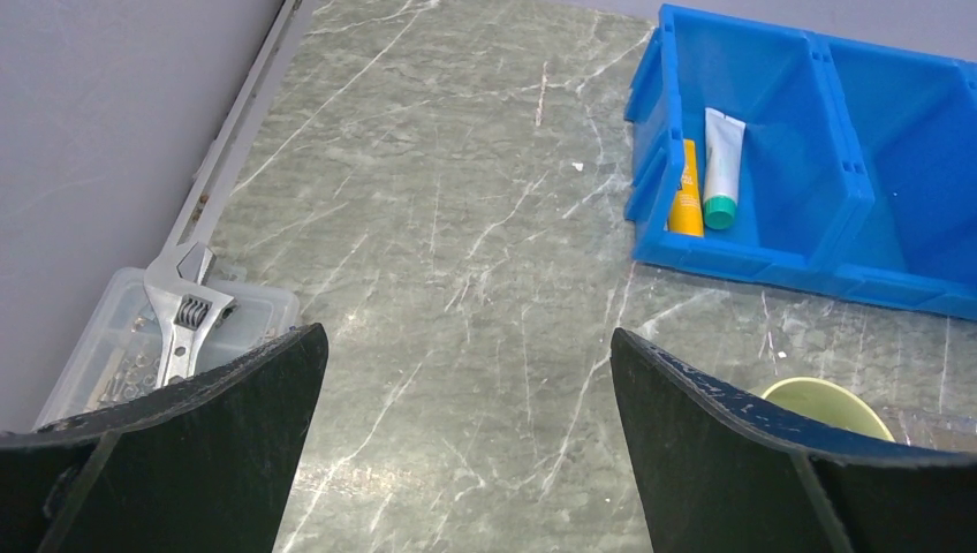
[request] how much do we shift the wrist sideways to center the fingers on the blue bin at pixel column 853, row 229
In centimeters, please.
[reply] My estimate is 29.7 centimeters right.
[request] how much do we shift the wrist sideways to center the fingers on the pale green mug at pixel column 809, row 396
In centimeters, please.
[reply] My estimate is 20.8 centimeters right.
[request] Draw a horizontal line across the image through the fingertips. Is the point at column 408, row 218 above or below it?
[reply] The point at column 408, row 218 appears above the fingertips in the image.
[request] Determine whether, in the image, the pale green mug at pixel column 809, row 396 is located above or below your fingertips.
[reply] In the image, the pale green mug at pixel column 809, row 396 is below the fingertips.
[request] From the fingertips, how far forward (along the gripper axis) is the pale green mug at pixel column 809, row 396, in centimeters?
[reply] The pale green mug at pixel column 809, row 396 is 6.0 centimeters ahead.
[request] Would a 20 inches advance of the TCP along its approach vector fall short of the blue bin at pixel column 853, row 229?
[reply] no
